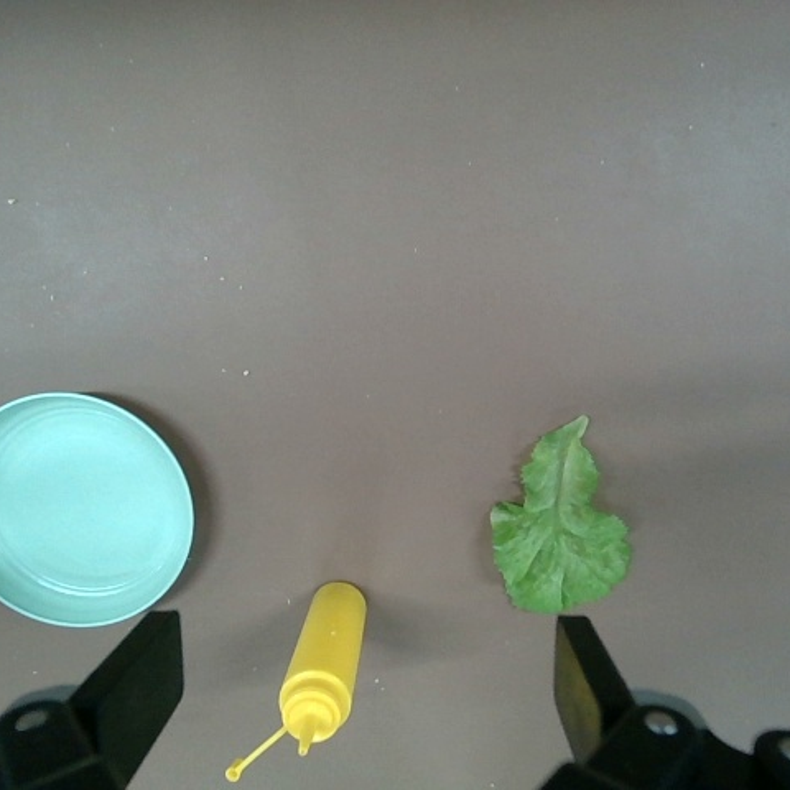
**Question:** To push the lettuce leaf away from the gripper, which side of it should your hand go on, left or right, as seen from the camera?
**Answer:** left

**Question:** In a left-right flipped copy of this picture, which side would the lettuce leaf be on relative to the yellow squeeze bottle at x=316, y=695, right or left?
**Answer:** left

**Question:** If the photo is cropped starting at the lower edge, would the lettuce leaf be removed before the yellow squeeze bottle at x=316, y=695?
**Answer:** no

**Question:** Turn the image a quarter turn counterclockwise. Which of the lettuce leaf or the yellow squeeze bottle at x=316, y=695 would then be further right?
**Answer:** the yellow squeeze bottle

